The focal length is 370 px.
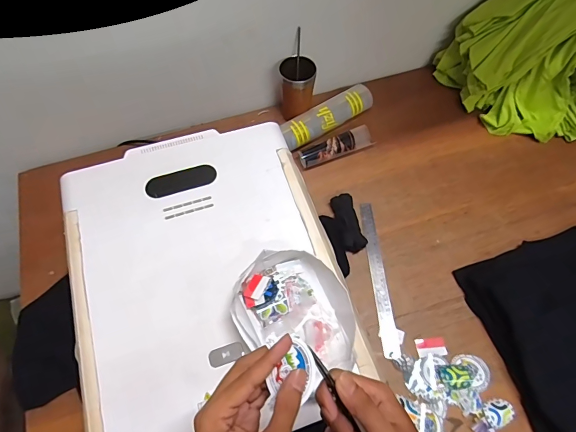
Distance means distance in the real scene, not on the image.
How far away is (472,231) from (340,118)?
0.394 meters

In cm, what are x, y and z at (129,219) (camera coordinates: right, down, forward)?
(-26.5, 0.5, 62.4)

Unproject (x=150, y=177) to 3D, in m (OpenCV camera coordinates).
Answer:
(-0.241, -0.068, 0.657)

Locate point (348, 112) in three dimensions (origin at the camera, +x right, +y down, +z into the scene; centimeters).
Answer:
(14.5, -24.8, 89.9)

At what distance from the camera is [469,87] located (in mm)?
934

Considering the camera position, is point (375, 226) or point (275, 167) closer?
point (275, 167)

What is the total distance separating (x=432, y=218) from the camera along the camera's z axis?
0.831m

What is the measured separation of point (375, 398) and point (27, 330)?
67.5 centimetres

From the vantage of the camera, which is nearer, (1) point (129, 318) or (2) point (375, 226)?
(1) point (129, 318)

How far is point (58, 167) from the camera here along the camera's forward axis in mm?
895

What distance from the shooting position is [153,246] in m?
0.604

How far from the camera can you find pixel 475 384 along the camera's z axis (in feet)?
2.170

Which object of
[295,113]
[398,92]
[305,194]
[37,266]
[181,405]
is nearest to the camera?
[181,405]

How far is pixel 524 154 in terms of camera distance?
909 millimetres

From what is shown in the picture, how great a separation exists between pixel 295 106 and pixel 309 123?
5.5cm

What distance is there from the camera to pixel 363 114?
986 millimetres

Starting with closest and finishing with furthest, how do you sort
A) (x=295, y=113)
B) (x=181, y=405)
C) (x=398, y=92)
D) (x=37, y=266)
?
1. (x=181, y=405)
2. (x=37, y=266)
3. (x=295, y=113)
4. (x=398, y=92)

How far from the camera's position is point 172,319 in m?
0.556

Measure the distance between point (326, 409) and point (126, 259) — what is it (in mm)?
405

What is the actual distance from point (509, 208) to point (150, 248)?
76.8 cm

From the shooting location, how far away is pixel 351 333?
0.529 metres

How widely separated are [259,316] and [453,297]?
1.398 feet

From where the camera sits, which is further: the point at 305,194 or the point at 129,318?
the point at 305,194
